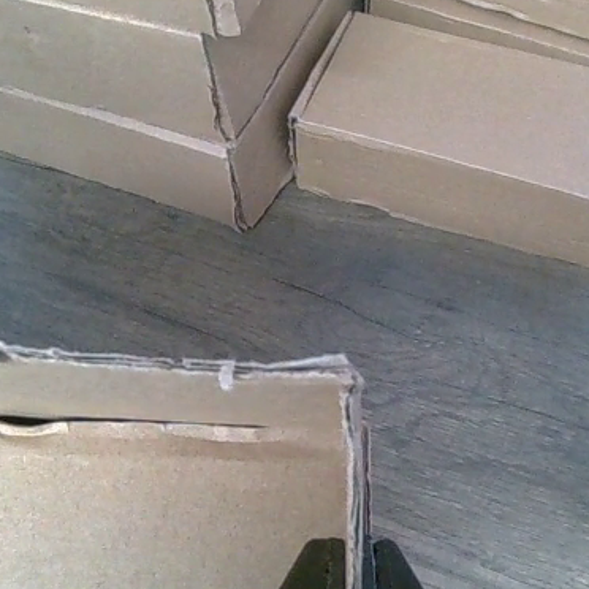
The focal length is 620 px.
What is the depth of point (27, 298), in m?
0.344
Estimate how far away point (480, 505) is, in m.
0.292
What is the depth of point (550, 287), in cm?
34.1
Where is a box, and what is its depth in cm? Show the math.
Position in the image: (471, 138)
Opposite edges: (446, 228), (490, 45)
Span in pixels = sqrt((490 - 446)**2 + (228 - 45)**2) = 188 px
Physical span ~ 10.5 cm
Distance = focal length * physical span / span in pixels = 620 * 10.5 / 188 = 34.6 cm
